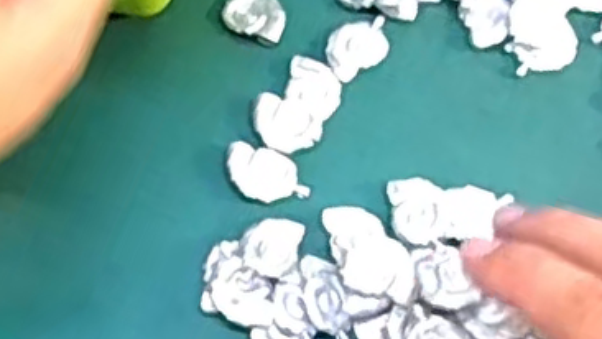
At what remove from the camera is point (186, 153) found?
1.050ft

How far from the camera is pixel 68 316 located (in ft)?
0.993

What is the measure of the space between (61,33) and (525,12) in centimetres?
19.5

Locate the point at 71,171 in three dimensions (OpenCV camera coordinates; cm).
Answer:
(-7.5, 0.1, 31.2)

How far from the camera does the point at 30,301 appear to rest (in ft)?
0.992

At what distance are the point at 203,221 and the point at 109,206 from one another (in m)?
0.031

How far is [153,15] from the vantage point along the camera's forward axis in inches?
13.10

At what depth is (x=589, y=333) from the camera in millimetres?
230

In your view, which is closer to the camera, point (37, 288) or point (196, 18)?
point (37, 288)

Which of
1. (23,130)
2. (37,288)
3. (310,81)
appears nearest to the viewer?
(23,130)

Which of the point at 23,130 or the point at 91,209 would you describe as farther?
the point at 91,209

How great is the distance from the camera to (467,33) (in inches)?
13.61

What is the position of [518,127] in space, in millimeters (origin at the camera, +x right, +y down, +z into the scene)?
(74, -15, 337)

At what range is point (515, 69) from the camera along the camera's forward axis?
34.2cm

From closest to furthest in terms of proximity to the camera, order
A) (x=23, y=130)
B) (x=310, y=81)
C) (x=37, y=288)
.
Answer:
(x=23, y=130) → (x=37, y=288) → (x=310, y=81)

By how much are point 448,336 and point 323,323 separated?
0.037 metres

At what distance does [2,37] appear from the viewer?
7.59 inches

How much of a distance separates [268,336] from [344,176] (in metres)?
0.060

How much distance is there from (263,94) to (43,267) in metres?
0.093

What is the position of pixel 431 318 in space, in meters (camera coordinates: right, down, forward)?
(0.039, 0.044, 0.296)

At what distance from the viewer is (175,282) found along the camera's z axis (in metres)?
0.306

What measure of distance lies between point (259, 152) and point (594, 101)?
118 millimetres
